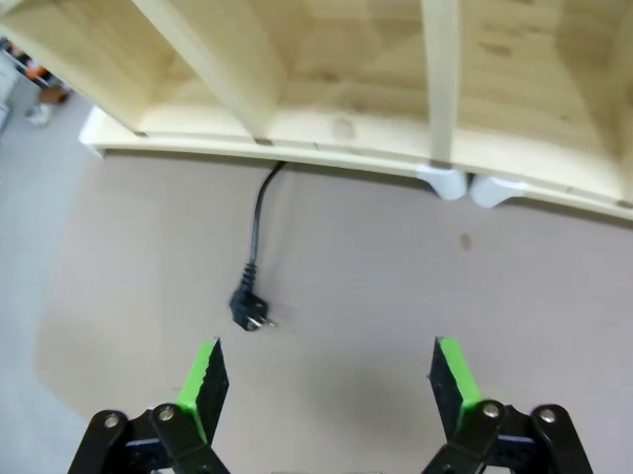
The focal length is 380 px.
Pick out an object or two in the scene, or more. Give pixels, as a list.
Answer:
- cable (257, 218)

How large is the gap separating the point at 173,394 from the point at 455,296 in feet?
1.11

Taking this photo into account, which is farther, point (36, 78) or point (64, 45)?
point (36, 78)

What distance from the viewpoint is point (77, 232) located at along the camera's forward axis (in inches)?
20.81

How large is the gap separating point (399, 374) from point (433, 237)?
0.465 ft

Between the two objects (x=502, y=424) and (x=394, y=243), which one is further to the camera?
(x=394, y=243)

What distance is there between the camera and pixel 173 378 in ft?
1.35

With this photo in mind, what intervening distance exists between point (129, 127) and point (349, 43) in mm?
292

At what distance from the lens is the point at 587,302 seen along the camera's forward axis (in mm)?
308

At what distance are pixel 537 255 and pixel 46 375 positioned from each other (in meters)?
0.71

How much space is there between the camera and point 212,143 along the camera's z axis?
0.42 m

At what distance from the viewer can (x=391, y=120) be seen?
347mm

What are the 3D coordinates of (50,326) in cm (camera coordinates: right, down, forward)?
(-43.1, 14.3, 49.5)

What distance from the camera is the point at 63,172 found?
1.72 m

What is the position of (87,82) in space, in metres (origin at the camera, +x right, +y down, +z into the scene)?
(-0.259, -0.176, 0.349)

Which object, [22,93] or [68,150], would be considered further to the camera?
[22,93]

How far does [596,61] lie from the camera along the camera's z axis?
0.30 m

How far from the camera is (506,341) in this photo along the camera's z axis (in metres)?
0.32
